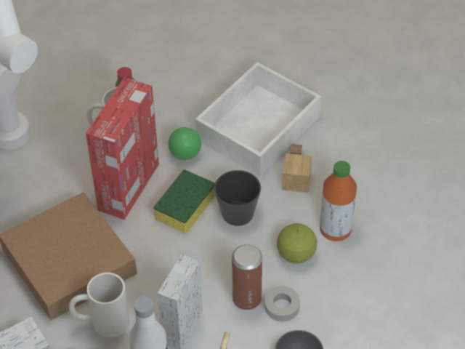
Query: Please compute the straight-line distance between the box at 123,147 and the block at 296,172. I need it in feet.
Result: 1.1 ft
Query: Say whether the box at 123,147 is located less than 20 ft from the camera that shot this.
Result: Yep
Query: What's the depth of the point at 350,48 in this frame? I need it in feet.
Result: 8.1 ft
Query: How far is the point at 301,89 located from the point at 258,269? I need it in feet.
Result: 1.7 ft
Query: If you measured straight from the point at 319,340 to the point at 171,211 with a ruler, what would you get? I need it in feet.
Result: 1.3 ft
